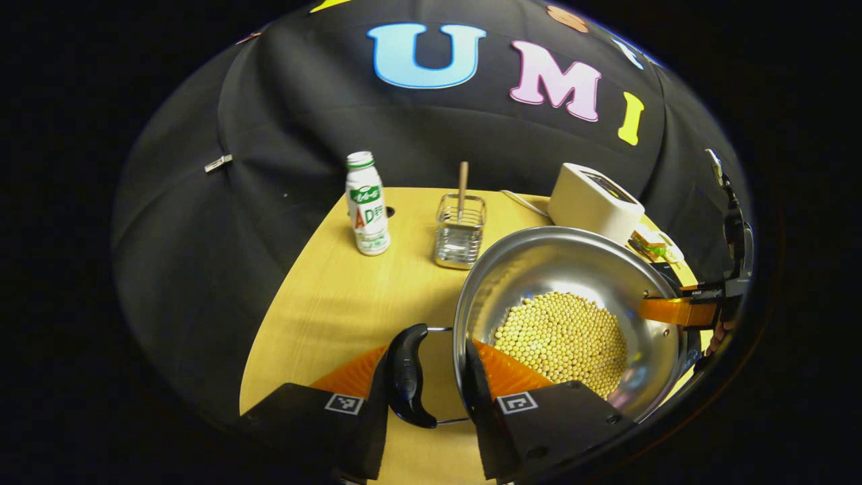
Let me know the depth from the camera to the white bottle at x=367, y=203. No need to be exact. 12 inches, roughly.
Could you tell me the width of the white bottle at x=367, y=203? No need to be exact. Best guess: 2 inches.
